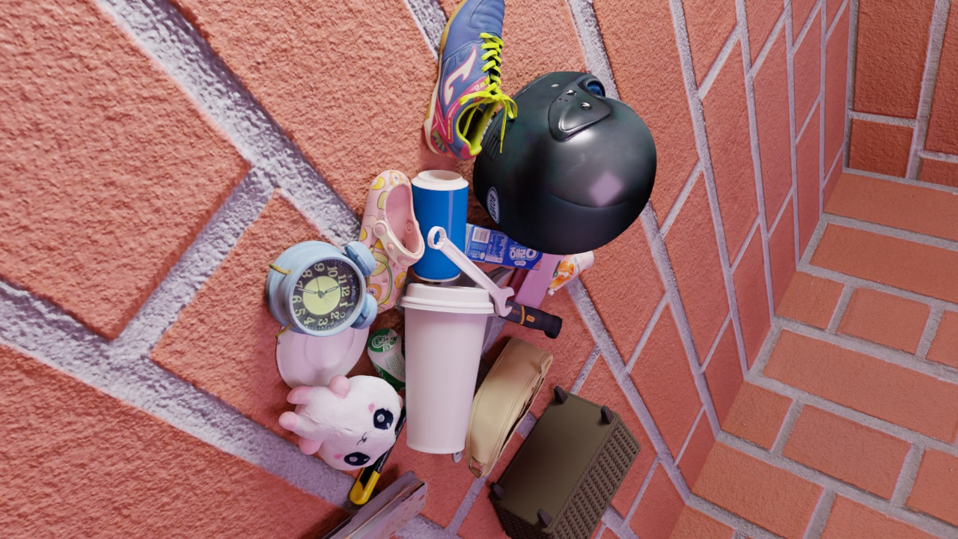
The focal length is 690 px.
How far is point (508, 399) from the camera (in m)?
1.187
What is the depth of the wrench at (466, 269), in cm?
100.4
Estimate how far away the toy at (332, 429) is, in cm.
92.5
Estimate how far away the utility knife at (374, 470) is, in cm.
107.3
